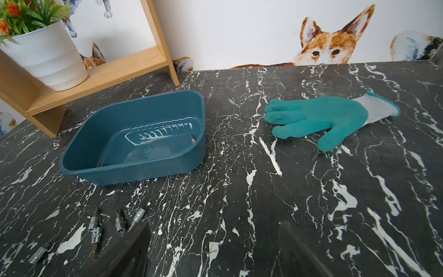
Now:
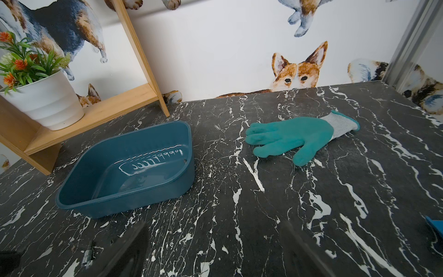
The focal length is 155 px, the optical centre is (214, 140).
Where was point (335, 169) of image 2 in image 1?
[365, 159]
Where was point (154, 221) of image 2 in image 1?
[161, 194]
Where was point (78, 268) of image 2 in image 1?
[85, 233]
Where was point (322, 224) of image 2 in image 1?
[345, 216]
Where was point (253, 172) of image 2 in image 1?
[270, 153]
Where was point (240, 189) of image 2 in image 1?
[255, 170]
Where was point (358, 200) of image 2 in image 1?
[390, 195]
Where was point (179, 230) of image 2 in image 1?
[187, 206]
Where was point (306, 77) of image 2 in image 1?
[338, 50]
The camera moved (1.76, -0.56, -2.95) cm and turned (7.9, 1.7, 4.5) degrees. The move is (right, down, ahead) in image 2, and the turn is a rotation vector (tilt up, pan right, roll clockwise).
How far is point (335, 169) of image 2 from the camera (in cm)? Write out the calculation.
Match in image 1: (365, 159)
Lens distortion: small
Corrected for the turn = (365, 159) rotated by (-7.9, -1.7, -4.5) degrees = (361, 169)
Disparity in x = 361 − 335 = 26 px
Pixels from centre = 361 − 214 = 147 px
Depth = (focal length × move right − pixels from centre × move ahead) ÷ disparity = (155 × 1.76 − 147 × (-2.95)) ÷ 26 = (272.8 − (-433.65)) ÷ 26 = 706.45 ÷ 26 = 27.2 cm
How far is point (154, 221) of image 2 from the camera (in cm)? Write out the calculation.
Match in image 1: (161, 194)
Lens distortion: small, but non-square pixels can throw off triangulation
Depth by eye ≈ 27.3 cm
